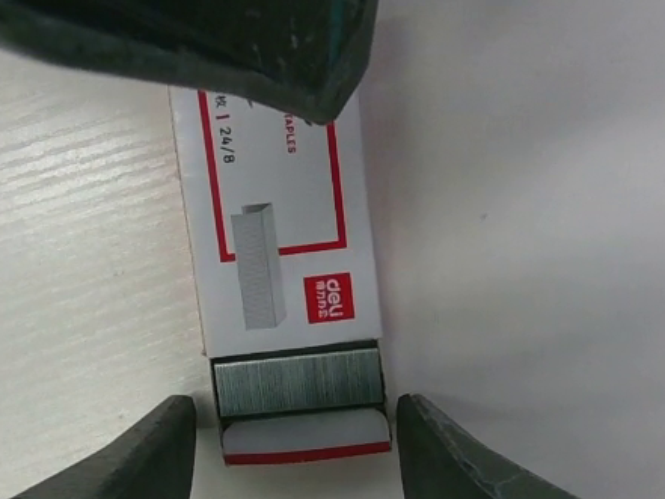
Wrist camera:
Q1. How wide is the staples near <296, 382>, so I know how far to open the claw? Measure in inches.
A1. 0.5 inches

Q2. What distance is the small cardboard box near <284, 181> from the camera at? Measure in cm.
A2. 14.0 centimetres

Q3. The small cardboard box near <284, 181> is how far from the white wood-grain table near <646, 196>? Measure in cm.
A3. 8.1 centimetres

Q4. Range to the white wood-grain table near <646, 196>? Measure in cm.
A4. 14.5 centimetres

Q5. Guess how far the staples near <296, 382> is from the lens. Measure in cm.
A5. 14.9 centimetres

